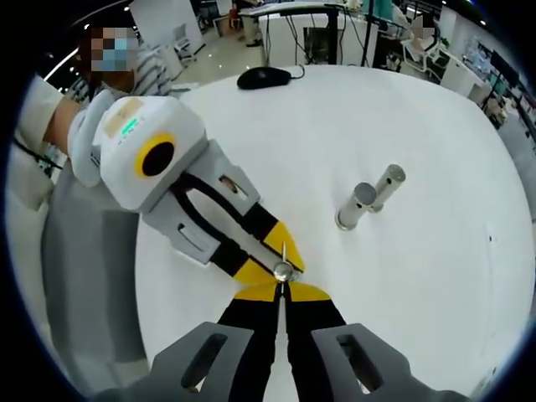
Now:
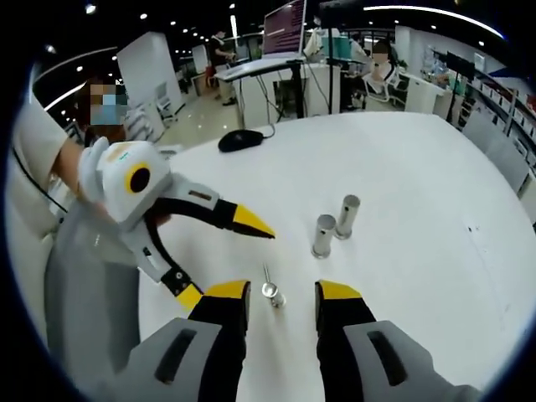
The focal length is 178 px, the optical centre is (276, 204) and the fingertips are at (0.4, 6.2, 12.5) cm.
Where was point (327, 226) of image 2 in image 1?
[366, 200]
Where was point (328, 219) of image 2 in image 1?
[368, 191]
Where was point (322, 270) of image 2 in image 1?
[344, 243]
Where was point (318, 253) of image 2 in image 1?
[343, 224]
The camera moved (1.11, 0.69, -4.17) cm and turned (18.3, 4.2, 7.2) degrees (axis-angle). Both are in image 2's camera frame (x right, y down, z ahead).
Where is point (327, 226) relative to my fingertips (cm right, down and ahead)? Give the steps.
In image 1: (366, 200)
Lens distortion: too large to triangulate
Depth by eye ≈ 16.5 cm
Right of the camera ≈ 4.9 cm
Down from the camera ≈ 2.1 cm
From the fingertips = (right, down, depth) - fingertips = (4.9, 2.1, 16.5) - (0.4, 6.2, 12.5) = (4.5, -4.1, 4.0) cm
Would the fingertips close on that exact spot? no
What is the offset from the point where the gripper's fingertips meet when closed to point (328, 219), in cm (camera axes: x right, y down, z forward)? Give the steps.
In image 1: (368, 191)
Lens distortion: too large to triangulate
Depth by eye ≈ 17.0 cm
Right of the camera = (x - centre x) × depth / focal length = (328 - 276) × 17.0 / 178 = 5.0 cm
Down from the camera = (y - centre y) × depth / focal length = (219 - 204) × 17.0 / 178 = 1.4 cm
From the fingertips = (right, down, depth) - fingertips = (5.0, 1.4, 17.0) - (0.4, 6.2, 12.5) = (4.6, -4.8, 4.5) cm
Would the fingertips close on that exact spot? no
